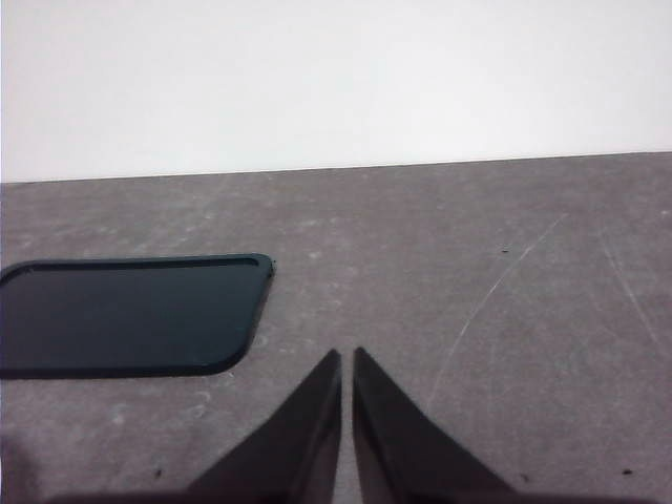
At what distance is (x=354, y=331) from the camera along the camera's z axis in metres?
0.364

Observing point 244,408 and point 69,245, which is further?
point 69,245

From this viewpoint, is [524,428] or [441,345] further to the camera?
[441,345]

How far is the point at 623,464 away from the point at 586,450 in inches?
0.71

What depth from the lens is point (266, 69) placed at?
65.6cm

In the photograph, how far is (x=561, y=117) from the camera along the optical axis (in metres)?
0.681

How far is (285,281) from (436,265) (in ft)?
0.469

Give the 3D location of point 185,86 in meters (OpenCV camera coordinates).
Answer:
(-0.223, -0.230, 0.667)

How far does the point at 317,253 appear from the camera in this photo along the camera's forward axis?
480mm

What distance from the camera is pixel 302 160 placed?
2.339ft

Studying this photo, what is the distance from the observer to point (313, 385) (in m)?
0.100

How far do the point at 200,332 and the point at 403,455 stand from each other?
0.318 m

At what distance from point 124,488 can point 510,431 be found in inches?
8.50

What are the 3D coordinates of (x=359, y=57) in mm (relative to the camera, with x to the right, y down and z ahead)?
(21, -264, 647)

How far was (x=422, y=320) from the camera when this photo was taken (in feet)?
1.218

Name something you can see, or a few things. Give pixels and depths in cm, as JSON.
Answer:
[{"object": "black tray", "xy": [126, 315], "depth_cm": 39.4}]

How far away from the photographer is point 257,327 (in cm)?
37.6

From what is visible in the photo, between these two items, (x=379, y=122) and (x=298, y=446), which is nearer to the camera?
(x=298, y=446)
